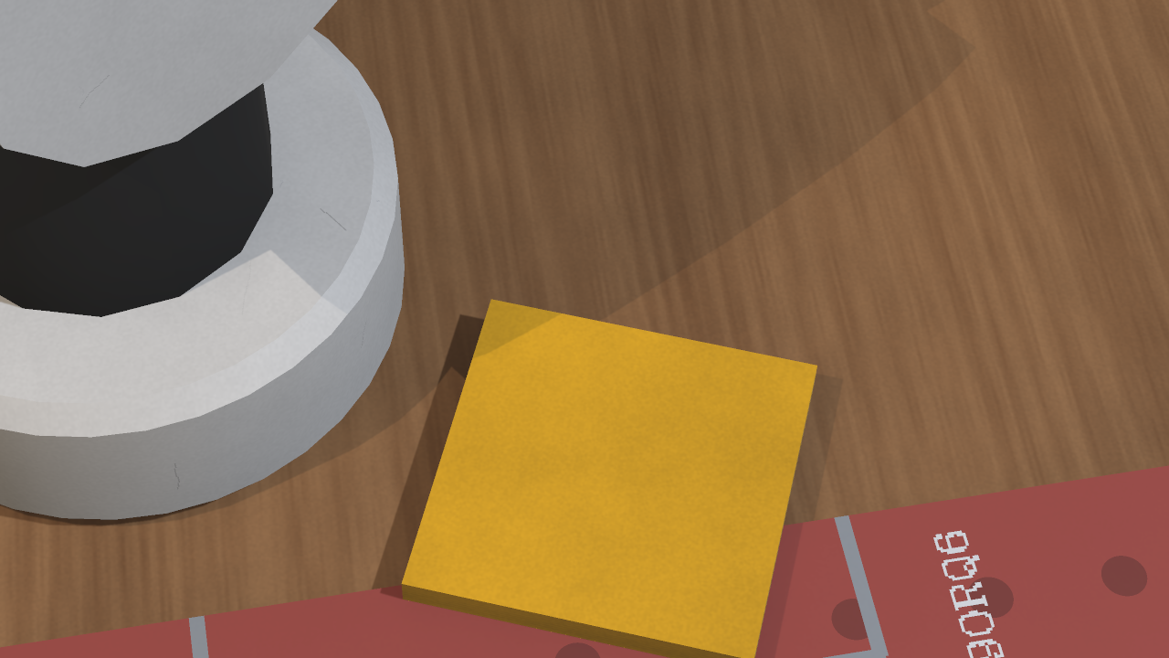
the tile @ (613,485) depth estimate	16.5 inches
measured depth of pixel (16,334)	15.9 inches
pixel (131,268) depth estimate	15.7 inches
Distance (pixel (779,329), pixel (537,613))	3.1 inches
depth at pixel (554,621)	16.0 inches
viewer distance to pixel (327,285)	16.2 inches
